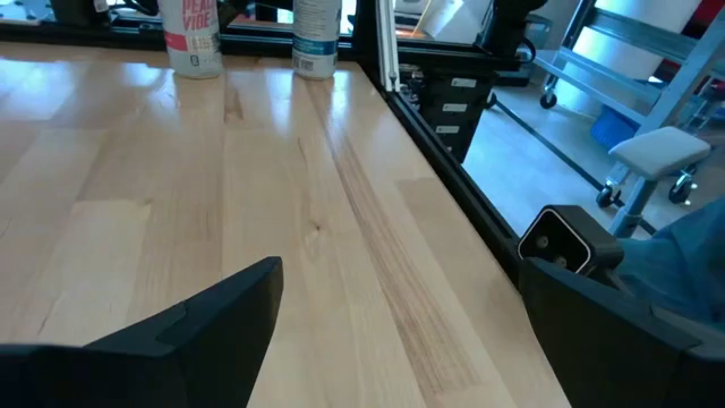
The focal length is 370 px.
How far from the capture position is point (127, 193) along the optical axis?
0.262 metres

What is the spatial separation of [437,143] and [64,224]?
0.318 m

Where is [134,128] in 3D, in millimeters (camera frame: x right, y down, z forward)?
(-207, -71, 325)

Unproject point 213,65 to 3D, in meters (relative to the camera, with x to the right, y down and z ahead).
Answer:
(-0.179, -0.168, 0.429)

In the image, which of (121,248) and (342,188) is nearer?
(121,248)

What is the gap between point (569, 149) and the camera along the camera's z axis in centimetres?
233.5

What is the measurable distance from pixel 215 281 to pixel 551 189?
2.005 meters

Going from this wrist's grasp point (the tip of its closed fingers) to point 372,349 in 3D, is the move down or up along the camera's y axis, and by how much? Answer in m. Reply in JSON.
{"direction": "down", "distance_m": 0.059}

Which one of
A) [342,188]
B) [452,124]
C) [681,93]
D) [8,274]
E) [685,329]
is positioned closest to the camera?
[685,329]

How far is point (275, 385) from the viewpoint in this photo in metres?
0.177

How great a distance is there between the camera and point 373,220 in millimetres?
282

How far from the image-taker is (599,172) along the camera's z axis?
215.0 cm

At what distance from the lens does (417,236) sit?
27.6cm

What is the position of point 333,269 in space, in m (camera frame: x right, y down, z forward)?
(-0.021, 0.040, 0.239)

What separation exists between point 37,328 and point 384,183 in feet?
0.795

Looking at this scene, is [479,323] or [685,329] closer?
[685,329]

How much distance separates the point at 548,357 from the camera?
0.303 ft

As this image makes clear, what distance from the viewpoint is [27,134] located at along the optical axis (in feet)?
0.968

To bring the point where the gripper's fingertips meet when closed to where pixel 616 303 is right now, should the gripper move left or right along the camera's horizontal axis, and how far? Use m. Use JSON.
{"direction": "right", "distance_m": 0.041}

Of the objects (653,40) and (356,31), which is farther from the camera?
(653,40)

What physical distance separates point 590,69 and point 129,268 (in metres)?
2.763

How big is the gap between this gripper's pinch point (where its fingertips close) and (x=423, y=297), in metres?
0.131

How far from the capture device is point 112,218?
0.794 feet

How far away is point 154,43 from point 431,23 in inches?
112.16

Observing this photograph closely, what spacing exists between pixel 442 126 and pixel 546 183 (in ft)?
5.098

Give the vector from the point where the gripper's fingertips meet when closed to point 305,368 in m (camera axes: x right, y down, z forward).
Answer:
(-0.041, 0.063, 0.077)

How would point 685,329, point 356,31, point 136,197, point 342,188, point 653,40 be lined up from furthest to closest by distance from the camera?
point 653,40
point 356,31
point 342,188
point 136,197
point 685,329
